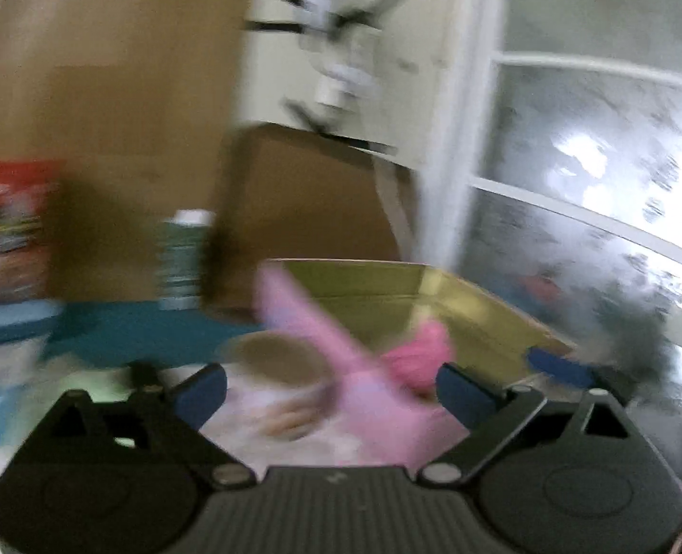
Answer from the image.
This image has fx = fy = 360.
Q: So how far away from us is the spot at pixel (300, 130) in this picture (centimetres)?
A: around 51.9 centimetres
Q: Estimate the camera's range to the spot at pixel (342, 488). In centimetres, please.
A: around 5.4 centimetres
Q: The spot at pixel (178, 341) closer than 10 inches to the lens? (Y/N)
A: N
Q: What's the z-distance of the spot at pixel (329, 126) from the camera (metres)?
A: around 0.548 metres
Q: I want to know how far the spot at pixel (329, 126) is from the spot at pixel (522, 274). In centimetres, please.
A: around 42.0 centimetres
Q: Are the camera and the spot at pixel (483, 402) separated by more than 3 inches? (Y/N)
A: Y
